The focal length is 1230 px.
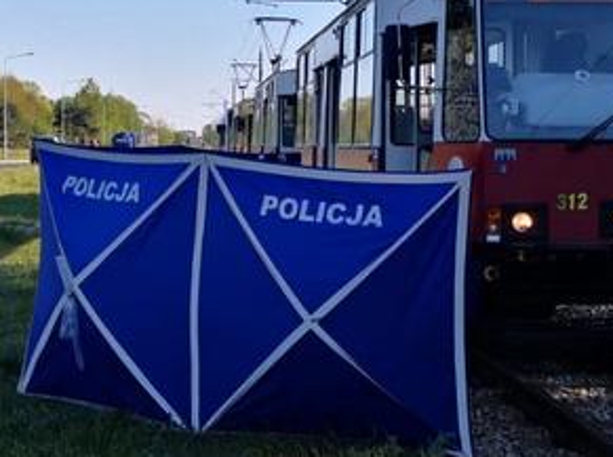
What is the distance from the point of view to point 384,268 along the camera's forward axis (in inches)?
266

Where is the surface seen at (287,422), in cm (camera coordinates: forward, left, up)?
(698, 10, -107)

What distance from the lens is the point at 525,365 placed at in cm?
999

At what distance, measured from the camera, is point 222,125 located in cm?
6094

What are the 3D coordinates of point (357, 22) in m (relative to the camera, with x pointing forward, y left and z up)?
(12.75, -0.52, 2.15)

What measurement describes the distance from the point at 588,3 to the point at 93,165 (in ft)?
13.2

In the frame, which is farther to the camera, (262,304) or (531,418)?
(531,418)

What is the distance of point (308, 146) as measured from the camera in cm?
1739

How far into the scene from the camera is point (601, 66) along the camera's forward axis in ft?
30.4

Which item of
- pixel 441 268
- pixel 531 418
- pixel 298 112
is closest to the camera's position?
pixel 441 268

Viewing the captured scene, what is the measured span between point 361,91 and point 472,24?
3.31 m

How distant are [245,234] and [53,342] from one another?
5.74 feet

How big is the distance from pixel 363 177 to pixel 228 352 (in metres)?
1.21

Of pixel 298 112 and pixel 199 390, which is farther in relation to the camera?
pixel 298 112

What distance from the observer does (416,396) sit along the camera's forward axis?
6.89 meters

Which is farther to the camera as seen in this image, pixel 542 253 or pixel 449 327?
pixel 542 253

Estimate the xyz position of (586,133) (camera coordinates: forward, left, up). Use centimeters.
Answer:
(914, -211, 71)

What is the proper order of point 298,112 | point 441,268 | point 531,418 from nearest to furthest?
point 441,268 → point 531,418 → point 298,112

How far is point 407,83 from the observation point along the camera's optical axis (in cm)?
1053

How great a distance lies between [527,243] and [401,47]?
249cm

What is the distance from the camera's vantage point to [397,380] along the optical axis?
6859mm

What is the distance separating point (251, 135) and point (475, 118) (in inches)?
1016

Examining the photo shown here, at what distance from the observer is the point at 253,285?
6.86 metres
